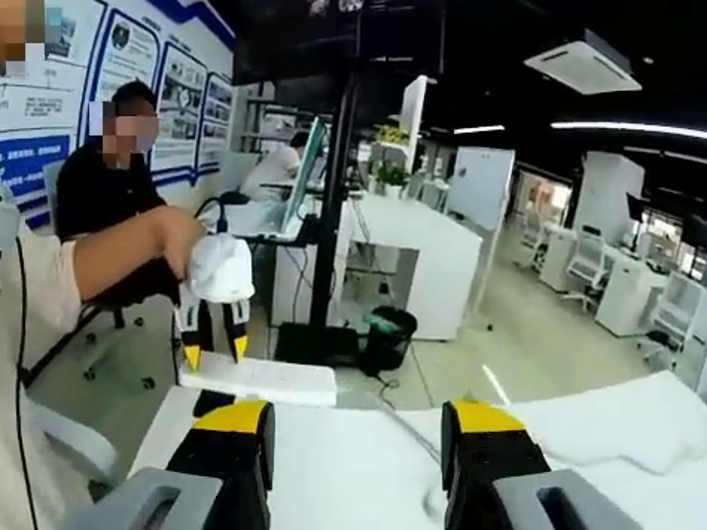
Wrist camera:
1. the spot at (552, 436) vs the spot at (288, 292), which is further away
The spot at (288, 292) is further away.
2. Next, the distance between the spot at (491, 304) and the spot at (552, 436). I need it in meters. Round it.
About 2.7 m, straight-line.
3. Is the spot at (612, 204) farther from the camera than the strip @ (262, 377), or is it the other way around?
The farther one is the spot at (612, 204).
